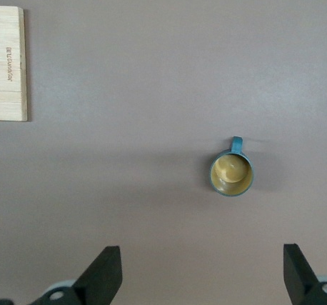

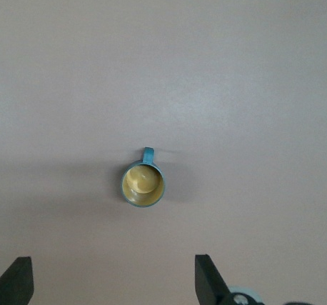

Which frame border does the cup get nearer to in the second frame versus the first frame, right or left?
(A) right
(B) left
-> B
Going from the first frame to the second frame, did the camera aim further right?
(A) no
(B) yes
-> B
